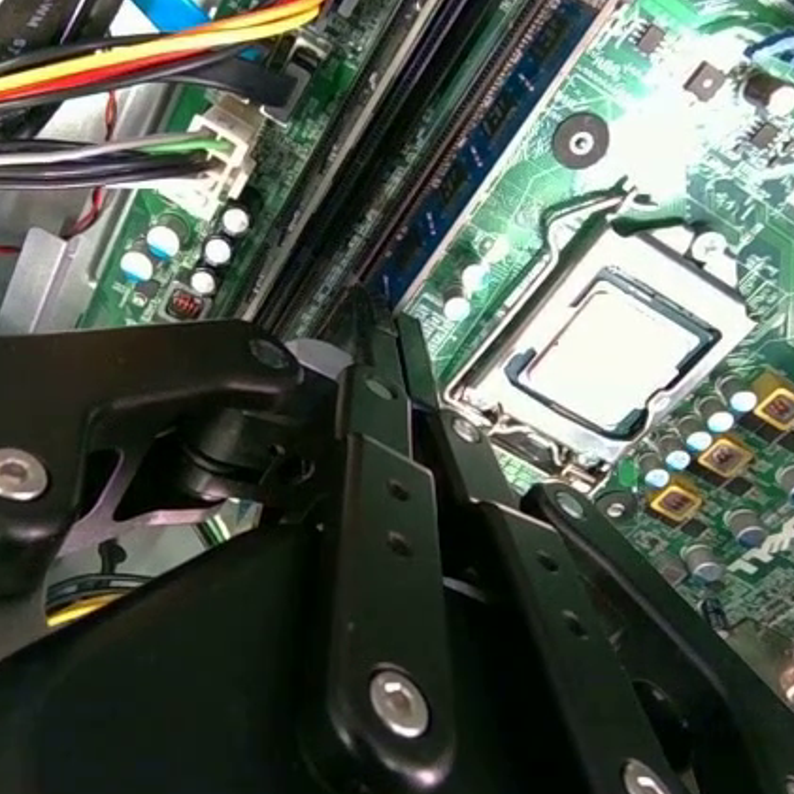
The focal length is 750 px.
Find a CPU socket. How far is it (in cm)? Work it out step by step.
Pixel: (625, 325)
Opposite edges: (516, 451), (690, 243)
Size in the image = sqrt((690 - 516)**2 + (451 - 243)**2) = 271 px
Physical size ~ 6.7 cm
Distance from the camera = focal length * physical size / size in the image = 750 * 6.7 / 271 = 18.5 cm
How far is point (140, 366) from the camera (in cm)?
10.0
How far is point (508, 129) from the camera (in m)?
0.159
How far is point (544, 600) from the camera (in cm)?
8.9
